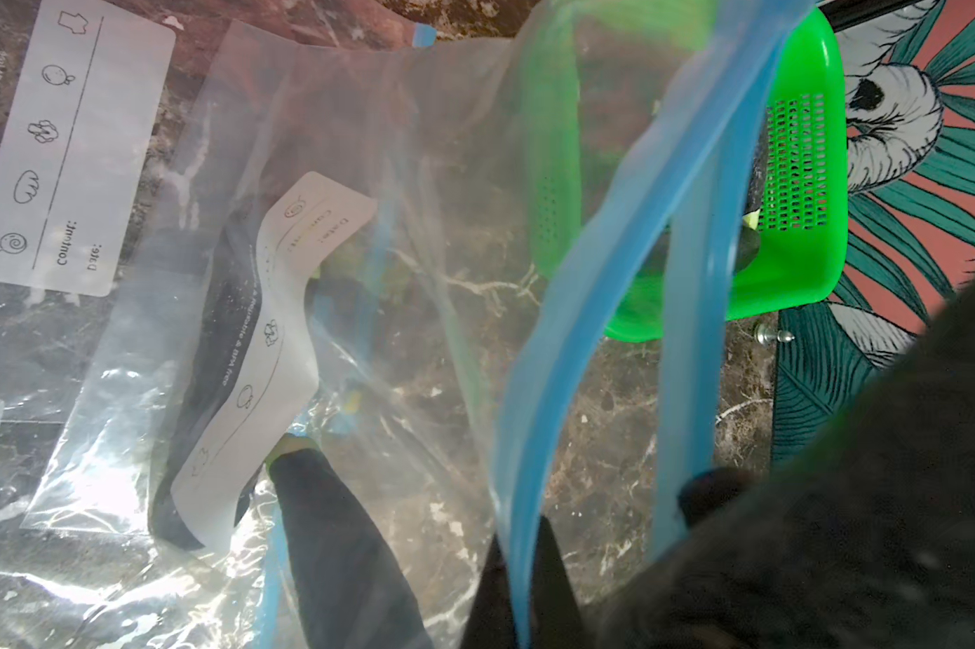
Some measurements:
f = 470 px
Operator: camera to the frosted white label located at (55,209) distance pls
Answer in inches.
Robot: 9.1 inches.
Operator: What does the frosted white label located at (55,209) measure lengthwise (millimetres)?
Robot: 138 millimetres.
